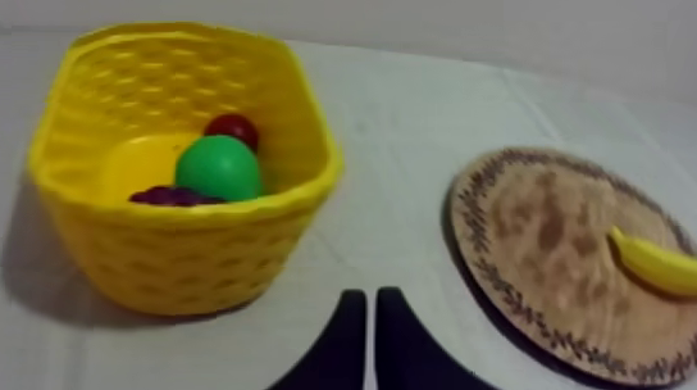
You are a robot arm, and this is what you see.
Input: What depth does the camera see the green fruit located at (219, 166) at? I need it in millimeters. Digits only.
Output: 335
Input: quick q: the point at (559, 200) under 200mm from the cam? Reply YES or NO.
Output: NO
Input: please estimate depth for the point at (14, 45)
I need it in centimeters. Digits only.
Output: 56.7
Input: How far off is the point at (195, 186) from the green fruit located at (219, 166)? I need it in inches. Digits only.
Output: 0.9
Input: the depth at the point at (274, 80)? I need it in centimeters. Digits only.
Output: 40.0
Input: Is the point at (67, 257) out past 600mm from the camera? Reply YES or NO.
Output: NO
